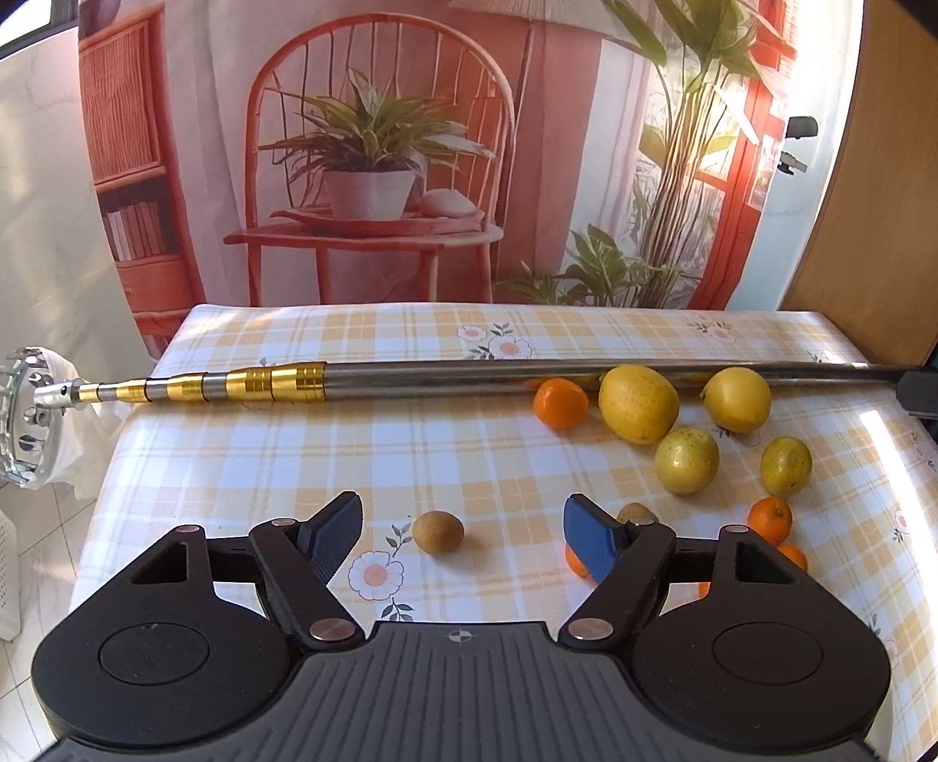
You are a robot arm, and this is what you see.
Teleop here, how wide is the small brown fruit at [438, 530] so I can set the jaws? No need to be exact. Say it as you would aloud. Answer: three centimetres
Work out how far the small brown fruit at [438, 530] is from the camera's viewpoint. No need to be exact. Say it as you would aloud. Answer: twenty-three centimetres
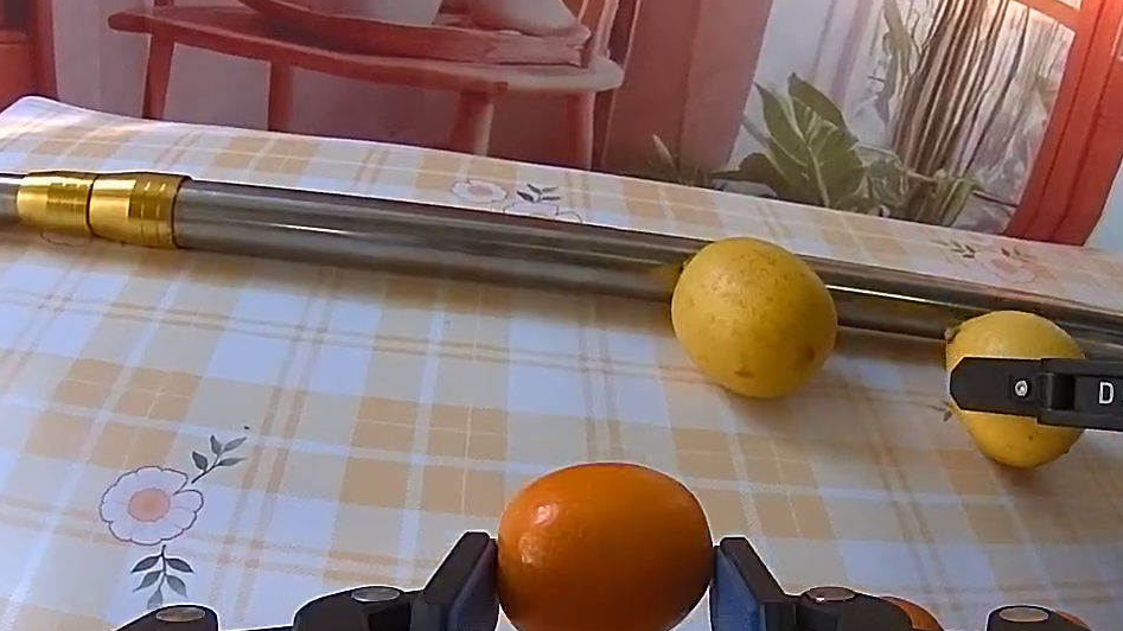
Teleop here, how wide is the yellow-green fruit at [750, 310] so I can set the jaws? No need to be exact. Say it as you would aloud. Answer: six centimetres
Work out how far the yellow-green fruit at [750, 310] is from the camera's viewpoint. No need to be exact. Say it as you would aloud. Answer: thirty centimetres
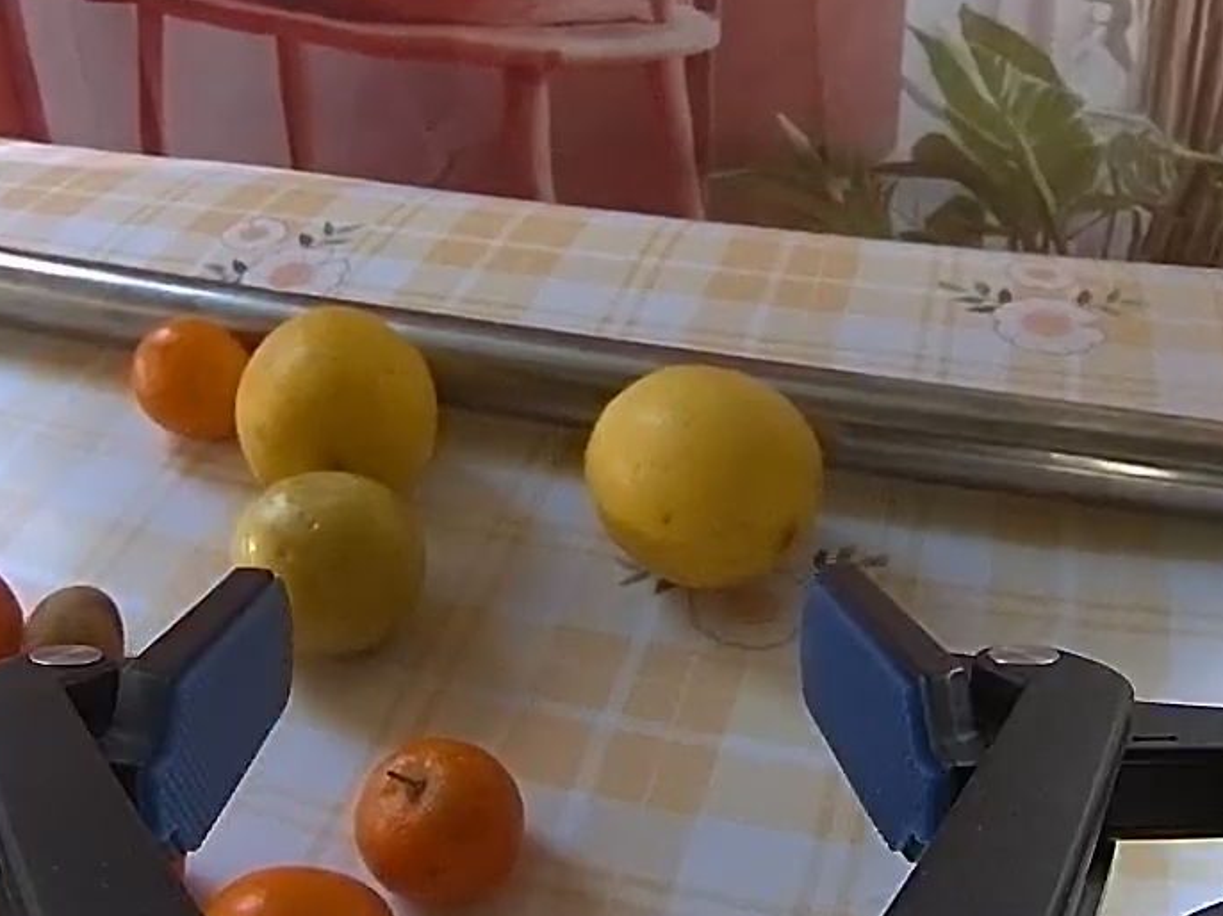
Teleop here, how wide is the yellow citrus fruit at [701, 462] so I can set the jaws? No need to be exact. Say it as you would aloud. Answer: six centimetres
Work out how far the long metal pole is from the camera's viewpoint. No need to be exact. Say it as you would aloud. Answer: thirty-five centimetres
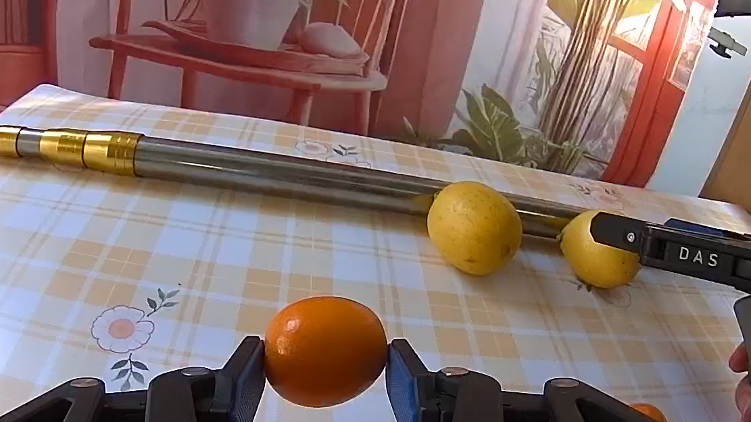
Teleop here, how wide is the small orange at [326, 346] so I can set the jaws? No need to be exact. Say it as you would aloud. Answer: three centimetres
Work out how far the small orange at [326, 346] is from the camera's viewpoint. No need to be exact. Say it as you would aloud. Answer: thirteen centimetres
